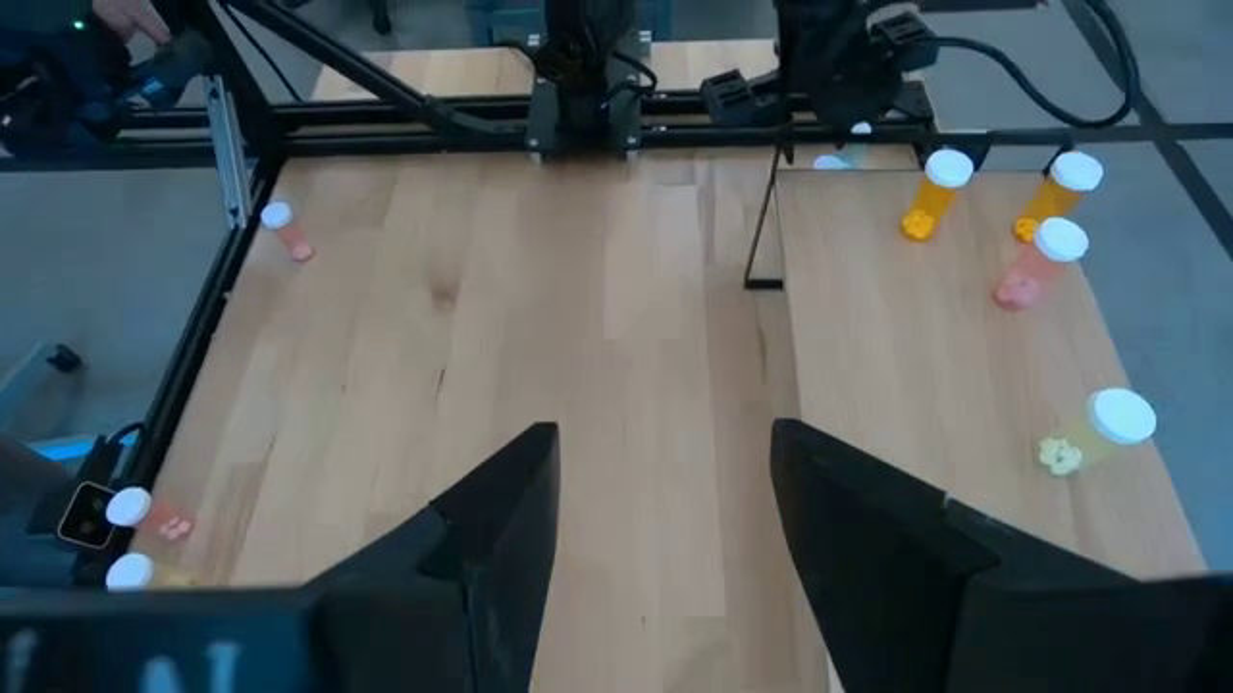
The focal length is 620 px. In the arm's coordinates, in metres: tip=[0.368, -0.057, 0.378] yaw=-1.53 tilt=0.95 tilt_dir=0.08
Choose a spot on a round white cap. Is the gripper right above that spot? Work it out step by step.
Round white cap: pixel (1120, 410)
Spot straight below the gripper: (656, 674)
Gap right in the image ~ 0.222 m
Gap up in the image ~ 0.088 m
Image right, in the arm's axes = (cos(yaw), sin(yaw)) = (cos(-1.53), sin(-1.53)) = (0.041, -0.999)
Image up, in the arm's axes = (-sin(yaw), cos(yaw)) = (0.999, 0.041)
Move = gap right * image right + gap up * image up = 0.222 * (0.041, -0.999) + 0.088 * (0.999, 0.041) = (0.097, -0.218) m
New position = tip + move = (0.368, -0.057) + (0.097, -0.218) = (0.465, -0.275) m
Length of the move = sqrt(0.097**2 + (-0.218)**2) = 0.239 m
Lined up (within 0.02 m)? 0.239 >= 0.02, so no
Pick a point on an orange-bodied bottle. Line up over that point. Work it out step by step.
Orange-bodied bottle: pixel (948, 166)
Spot straight below the gripper: (656, 674)
Gap right in the image ~ 0.187 m
Gap up in the image ~ 0.254 m
Image right, in the arm's axes = (cos(yaw), sin(yaw)) = (cos(-1.53), sin(-1.53)) = (0.041, -0.999)
Image up, in the arm's axes = (-sin(yaw), cos(yaw)) = (0.999, 0.041)
Move = gap right * image right + gap up * image up = 0.187 * (0.041, -0.999) + 0.254 * (0.999, 0.041) = (0.261, -0.176) m
New position = tip + move = (0.368, -0.057) + (0.261, -0.176) = (0.629, -0.233) m
Length of the move = sqrt(0.261**2 + (-0.176)**2) = 0.315 m
Already lined up (within 0.02 m)? 0.315 >= 0.02, so no
